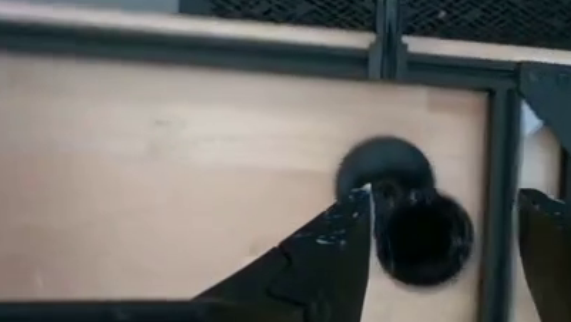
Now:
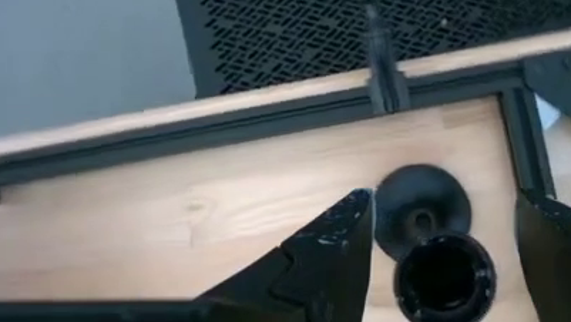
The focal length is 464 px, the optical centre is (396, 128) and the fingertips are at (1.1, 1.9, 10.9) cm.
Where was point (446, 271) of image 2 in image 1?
[422, 234]
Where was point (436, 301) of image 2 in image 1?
[409, 259]
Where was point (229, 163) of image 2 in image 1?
[207, 88]
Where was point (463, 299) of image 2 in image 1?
[435, 259]
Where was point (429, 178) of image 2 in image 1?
[402, 153]
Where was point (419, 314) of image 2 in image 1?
[392, 266]
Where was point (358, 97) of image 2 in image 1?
[355, 57]
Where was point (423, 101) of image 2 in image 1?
[418, 78]
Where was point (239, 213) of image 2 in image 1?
[204, 140]
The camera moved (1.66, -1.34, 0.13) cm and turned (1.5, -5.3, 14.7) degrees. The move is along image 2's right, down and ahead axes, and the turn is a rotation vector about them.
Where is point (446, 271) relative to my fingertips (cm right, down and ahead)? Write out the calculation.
Match in image 1: (422, 234)
Lens distortion: small
With the camera's turn undone = (422, 234) rotated by (-1.5, 5.3, -14.7) degrees = (493, 232)
Parallax in x = 493 - 446 = 47 px
Pixels from centre = 493 - 396 = 97 px
Depth = (focal length * move right - pixels from centre * move ahead) / parallax = (464 * 1.66 - 97 * 0.13) / 47 = (770.24 - 12.61) / 47 = 757.63 / 47 = 16.1 cm
Right of the camera = (x - centre x) * depth / focal length = (446 - 396) * 16.1 / 464 = 1.7 cm
Down from the camera = (y - centre y) * depth / focal length = (271 - 128) * 16.1 / 464 = 5.0 cm
From the fingertips = (right, down, depth) - fingertips = (1.7, 5.0, 16.1) - (1.1, 1.9, 10.9) = (0.6, 3.1, 5.2) cm
Between the fingers? no
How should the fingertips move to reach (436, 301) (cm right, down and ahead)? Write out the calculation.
Match in image 1: (409, 259)
Lens distortion: small
With the camera's turn undone = (409, 259) rotated by (-1.5, 5.3, -14.7) degrees = (487, 260)
Parallax in x = 487 - 436 = 51 px
Pixels from centre = 487 - 396 = 91 px
Depth = (focal length * move right - pixels from centre * move ahead) / parallax = (464 * 1.66 - 91 * 0.13) / 51 = (770.24 - 11.83) / 51 = 758.41 / 51 = 14.9 cm
Right of the camera = (x - centre x) * depth / focal length = (436 - 396) * 14.9 / 464 = 1.3 cm
Down from the camera = (y - centre y) * depth / focal length = (301 - 128) * 14.9 / 464 = 5.6 cm
From the fingertips = (right, down, depth) - fingertips = (1.3, 5.6, 14.9) - (1.1, 1.9, 10.9) = (0.2, 3.7, 4.0) cm
Between the fingers? no
